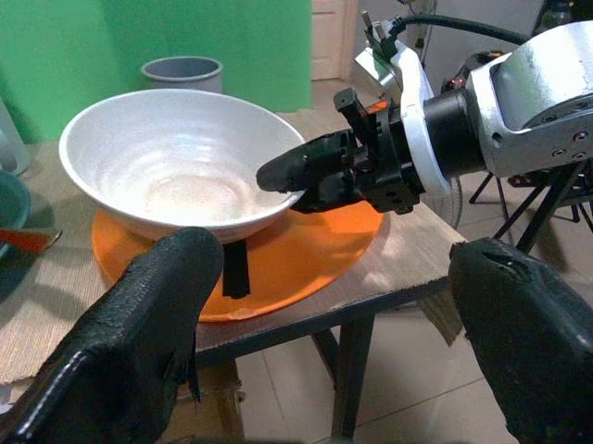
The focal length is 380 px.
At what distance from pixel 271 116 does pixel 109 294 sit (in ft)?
0.873

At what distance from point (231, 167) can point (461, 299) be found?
25.8 cm

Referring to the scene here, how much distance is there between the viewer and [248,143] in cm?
32.0

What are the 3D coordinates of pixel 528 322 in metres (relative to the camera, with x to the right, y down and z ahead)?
(0.041, 0.018, 0.068)

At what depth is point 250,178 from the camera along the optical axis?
315mm

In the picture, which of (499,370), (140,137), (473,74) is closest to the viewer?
(499,370)

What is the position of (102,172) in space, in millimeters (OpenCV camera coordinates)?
(-138, -35, 263)

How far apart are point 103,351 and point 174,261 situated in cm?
2.4

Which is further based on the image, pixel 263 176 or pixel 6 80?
pixel 6 80

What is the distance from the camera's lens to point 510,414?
0.241 feet

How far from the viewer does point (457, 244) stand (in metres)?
0.096

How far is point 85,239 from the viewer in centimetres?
29.3

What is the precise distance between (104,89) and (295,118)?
0.230 m

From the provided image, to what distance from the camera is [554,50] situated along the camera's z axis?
0.507ft

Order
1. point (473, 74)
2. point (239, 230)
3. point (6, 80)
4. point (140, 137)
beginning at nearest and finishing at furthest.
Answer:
point (473, 74) → point (239, 230) → point (140, 137) → point (6, 80)

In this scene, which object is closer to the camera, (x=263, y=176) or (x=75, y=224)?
(x=263, y=176)

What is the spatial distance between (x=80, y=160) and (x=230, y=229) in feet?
0.356

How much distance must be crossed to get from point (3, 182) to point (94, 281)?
136mm

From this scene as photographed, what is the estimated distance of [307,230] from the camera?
0.981 feet

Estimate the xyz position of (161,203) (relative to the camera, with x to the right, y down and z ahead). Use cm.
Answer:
(-10.7, -1.6, 29.2)

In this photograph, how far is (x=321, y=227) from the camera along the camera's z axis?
303 mm

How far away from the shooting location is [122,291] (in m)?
0.066

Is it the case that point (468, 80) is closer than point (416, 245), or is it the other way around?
point (468, 80)
